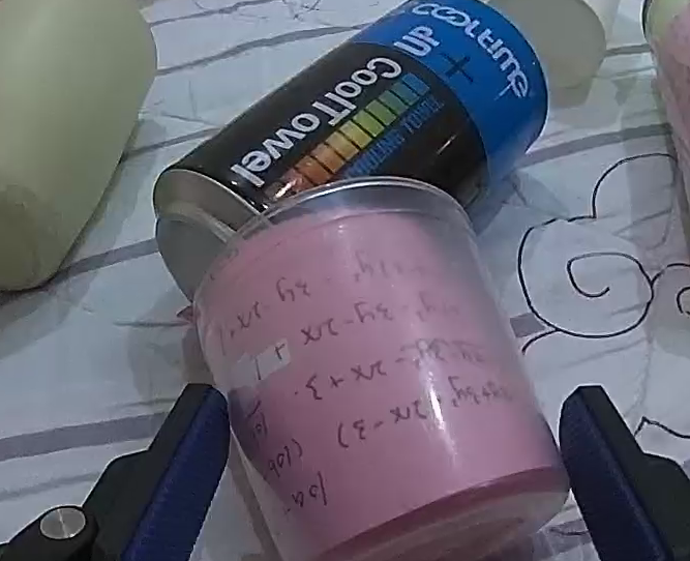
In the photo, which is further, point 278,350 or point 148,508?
point 278,350

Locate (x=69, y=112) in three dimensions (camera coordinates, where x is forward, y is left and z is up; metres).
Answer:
(0.190, 0.091, 0.053)

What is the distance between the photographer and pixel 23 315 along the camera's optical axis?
0.190 metres

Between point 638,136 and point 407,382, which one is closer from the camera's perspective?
point 407,382

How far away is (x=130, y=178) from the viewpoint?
0.233m

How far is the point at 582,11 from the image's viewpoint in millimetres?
211

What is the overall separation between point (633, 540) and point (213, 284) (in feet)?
0.298

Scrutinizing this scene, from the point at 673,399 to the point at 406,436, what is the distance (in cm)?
8.7

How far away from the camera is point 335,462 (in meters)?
0.099

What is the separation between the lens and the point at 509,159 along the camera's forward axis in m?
0.176

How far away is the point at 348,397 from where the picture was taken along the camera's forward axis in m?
0.102

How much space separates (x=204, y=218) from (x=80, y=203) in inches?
3.25

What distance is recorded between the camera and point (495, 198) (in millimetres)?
201

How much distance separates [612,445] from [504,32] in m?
0.128

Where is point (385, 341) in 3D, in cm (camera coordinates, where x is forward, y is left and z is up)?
(10.6, -0.7, -1.0)

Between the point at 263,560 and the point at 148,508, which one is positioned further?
the point at 263,560

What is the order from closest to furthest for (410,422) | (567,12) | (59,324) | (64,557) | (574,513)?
(64,557) < (410,422) < (574,513) < (59,324) < (567,12)

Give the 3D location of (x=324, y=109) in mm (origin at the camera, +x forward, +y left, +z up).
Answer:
(145, 5, 40)

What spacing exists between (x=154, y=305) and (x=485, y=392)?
118 millimetres

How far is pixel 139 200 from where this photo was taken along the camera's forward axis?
22.3 cm

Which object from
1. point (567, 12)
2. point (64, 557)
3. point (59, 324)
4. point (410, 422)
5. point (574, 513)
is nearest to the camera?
point (64, 557)

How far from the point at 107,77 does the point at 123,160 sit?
42 mm

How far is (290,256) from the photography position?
11.8 centimetres
